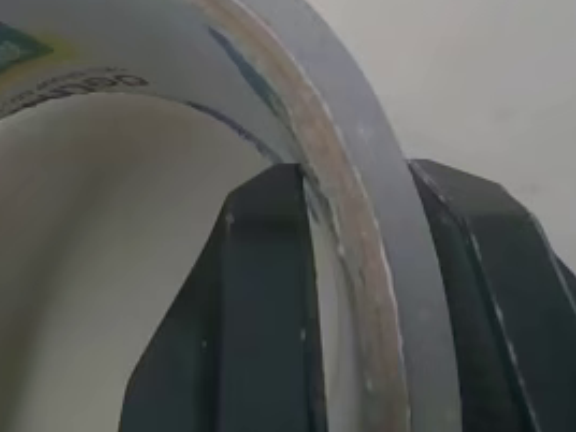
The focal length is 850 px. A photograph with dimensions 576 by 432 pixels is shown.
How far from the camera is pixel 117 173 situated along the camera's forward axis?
0.124 metres

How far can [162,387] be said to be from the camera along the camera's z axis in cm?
6.3

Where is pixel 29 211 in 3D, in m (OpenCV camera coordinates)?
(-0.038, -0.001, 0.122)

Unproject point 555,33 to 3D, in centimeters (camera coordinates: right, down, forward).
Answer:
(4.0, -2.7, 12.5)

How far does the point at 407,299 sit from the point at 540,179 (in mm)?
61

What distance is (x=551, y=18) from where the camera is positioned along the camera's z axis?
4.95 inches

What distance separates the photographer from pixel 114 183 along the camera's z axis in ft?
0.406

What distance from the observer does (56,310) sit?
12.3cm

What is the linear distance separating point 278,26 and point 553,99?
66 mm

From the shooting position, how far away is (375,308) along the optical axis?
68 mm

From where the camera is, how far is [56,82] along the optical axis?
0.116 m

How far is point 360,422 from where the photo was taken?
6.8cm

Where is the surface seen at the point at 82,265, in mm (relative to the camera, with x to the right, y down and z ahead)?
(-30, 7, 123)

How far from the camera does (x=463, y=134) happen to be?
0.124m

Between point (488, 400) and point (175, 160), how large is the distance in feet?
0.238

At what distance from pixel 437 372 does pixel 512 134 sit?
0.065 metres
